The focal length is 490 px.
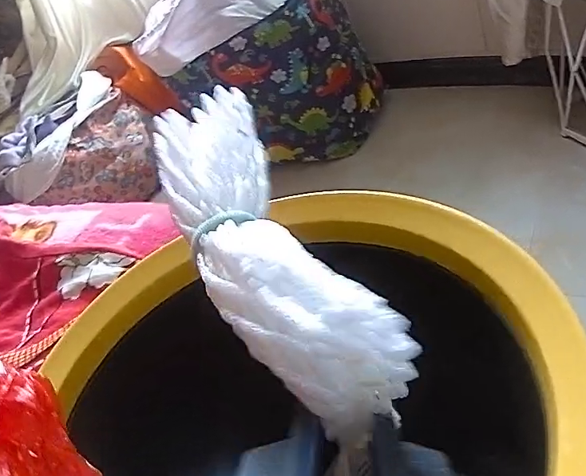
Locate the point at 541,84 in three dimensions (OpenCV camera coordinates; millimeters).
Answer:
(683, -452, 1206)

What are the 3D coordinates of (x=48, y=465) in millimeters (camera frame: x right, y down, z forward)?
(-76, 65, 123)

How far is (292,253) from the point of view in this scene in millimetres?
119

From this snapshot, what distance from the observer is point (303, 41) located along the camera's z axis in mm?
1113

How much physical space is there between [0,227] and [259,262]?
448 millimetres

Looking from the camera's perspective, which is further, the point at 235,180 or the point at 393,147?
the point at 393,147

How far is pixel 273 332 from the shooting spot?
111 millimetres

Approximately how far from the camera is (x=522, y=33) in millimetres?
1015

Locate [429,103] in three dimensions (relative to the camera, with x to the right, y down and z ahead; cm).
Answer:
(38.7, -40.0, 135.6)

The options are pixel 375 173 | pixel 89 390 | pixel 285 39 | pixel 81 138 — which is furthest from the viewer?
pixel 81 138

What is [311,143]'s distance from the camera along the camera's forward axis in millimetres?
1266

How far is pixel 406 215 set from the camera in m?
0.237

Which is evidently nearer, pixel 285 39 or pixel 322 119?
pixel 285 39

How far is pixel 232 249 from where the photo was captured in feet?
0.414

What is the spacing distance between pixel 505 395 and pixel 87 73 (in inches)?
65.27

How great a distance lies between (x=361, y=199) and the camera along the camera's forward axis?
258 mm

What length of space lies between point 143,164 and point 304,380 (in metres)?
1.532

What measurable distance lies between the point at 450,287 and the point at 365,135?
1150mm

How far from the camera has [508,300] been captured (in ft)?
0.601

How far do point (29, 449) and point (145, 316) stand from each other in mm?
156

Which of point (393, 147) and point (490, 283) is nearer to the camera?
point (490, 283)

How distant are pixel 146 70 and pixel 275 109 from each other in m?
0.695

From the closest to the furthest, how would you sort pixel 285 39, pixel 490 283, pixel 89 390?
pixel 490 283, pixel 89 390, pixel 285 39
